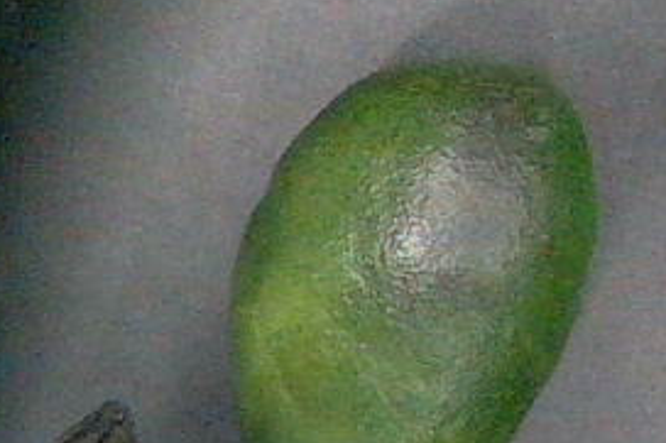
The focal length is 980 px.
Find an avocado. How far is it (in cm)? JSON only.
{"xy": [415, 304], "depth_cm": 14.0}
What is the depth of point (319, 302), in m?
0.143
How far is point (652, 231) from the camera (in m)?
0.191
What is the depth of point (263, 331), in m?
0.149
